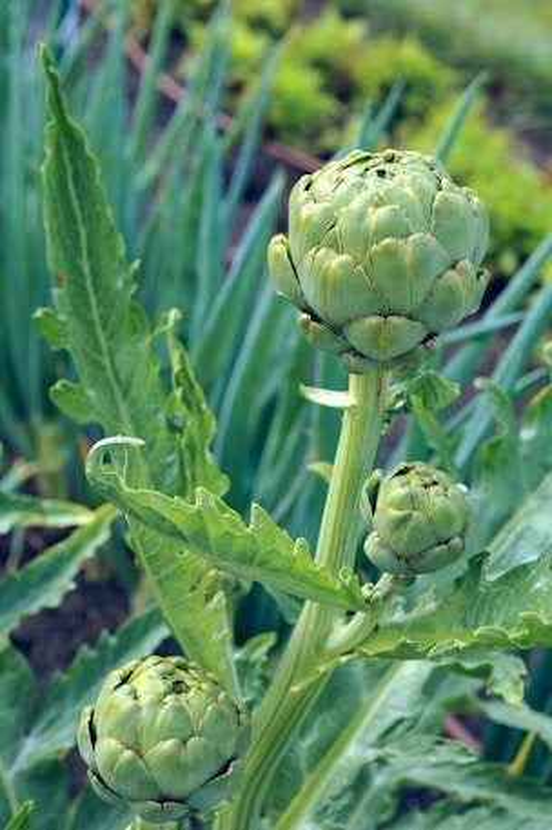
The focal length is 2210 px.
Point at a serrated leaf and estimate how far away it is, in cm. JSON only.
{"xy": [93, 293], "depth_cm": 97.4}
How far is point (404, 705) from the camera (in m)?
1.022
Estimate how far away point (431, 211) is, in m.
0.775
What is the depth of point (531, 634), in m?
0.780
